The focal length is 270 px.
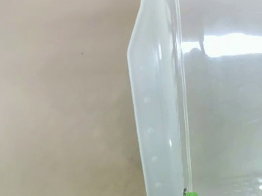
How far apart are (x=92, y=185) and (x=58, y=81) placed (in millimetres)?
81

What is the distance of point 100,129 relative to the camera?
0.608 feet

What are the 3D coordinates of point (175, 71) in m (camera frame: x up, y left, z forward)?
(0.016, -0.026, 0.161)

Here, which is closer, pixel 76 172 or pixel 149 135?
pixel 149 135

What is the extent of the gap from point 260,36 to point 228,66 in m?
0.027

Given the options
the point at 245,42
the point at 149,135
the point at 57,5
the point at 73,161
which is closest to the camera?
the point at 149,135

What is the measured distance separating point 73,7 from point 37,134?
0.311 ft

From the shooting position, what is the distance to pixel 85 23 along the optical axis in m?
0.171

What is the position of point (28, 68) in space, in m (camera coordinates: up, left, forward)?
(0.022, 0.074, 0.185)

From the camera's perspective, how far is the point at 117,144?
0.185 meters

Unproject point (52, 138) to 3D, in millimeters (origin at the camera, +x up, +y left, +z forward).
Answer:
(-29, 58, 194)

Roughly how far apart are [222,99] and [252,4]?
0.061 m

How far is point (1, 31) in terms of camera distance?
0.600 feet

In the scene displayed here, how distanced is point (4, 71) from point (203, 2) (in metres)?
0.147

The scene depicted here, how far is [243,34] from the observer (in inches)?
5.73

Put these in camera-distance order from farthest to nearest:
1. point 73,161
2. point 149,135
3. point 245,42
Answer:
point 73,161
point 245,42
point 149,135

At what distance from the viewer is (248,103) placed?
0.154m

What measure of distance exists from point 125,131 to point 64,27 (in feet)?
0.265

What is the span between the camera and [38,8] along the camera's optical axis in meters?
0.174

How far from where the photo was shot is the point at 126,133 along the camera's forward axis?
0.183 m

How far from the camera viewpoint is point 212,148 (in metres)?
0.167

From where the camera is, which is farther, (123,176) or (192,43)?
(123,176)

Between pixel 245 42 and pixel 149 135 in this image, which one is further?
pixel 245 42
